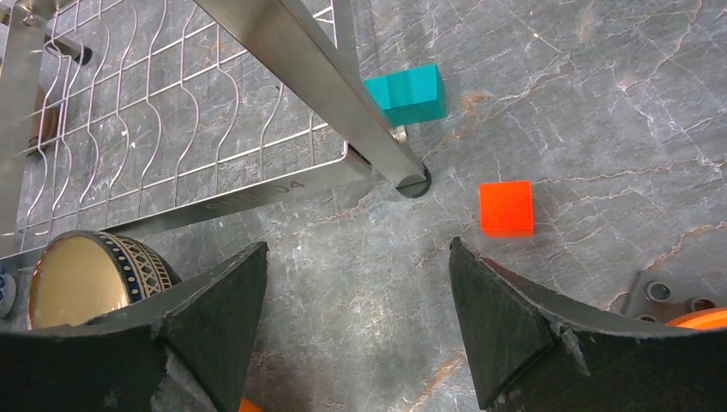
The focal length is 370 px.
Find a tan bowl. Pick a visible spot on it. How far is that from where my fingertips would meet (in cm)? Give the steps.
Where the fingertips would meet: at (357, 249), depth ≈ 15.0 cm
Tan bowl: at (99, 272), depth ≈ 21.5 cm
Forward = object depth − fingertip depth = 21.5 − 15.0 = 6.5 cm
Right of the fingertips ≈ -15.2 cm
Down from the fingertips ≈ 2.2 cm
Straight-line distance = √(forward² + right² + down²) = √(6.5² + (-15.2)² + 2.2²) = 16.7 cm
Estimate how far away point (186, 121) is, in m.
0.35
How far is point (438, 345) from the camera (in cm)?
21.1
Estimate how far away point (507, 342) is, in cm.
8.9
